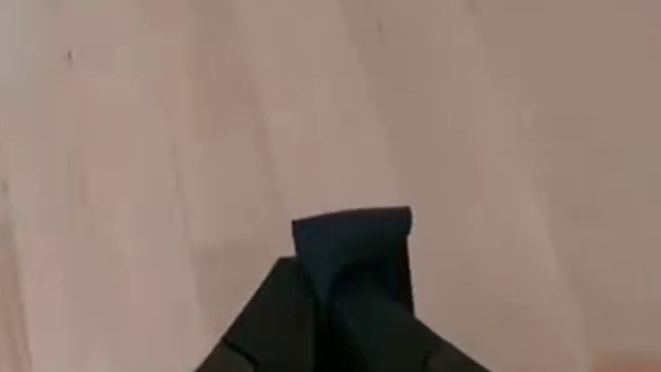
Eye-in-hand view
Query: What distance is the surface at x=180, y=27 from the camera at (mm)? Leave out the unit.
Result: 300
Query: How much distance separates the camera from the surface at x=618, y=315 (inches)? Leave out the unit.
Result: 9.4
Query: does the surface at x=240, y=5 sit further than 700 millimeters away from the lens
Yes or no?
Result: no
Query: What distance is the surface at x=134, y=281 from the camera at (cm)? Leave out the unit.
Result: 28.8
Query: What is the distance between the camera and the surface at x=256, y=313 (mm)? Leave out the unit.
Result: 83
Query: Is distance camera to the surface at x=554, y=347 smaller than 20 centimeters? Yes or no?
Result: no
